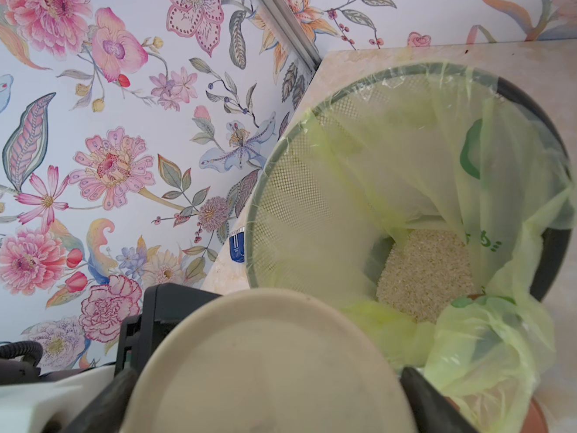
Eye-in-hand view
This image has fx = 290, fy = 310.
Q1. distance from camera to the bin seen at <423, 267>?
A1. The camera is 42.2cm from the bin seen at <423, 267>.

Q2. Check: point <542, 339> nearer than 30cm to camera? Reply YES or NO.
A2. YES

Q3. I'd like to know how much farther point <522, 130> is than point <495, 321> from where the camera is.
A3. Close to 3.8cm.

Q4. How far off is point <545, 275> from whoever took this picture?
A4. Estimated at 15.7cm.

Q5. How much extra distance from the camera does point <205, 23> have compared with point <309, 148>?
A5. About 28.5cm further away.

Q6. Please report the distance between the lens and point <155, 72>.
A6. Somewhere near 55.8cm.

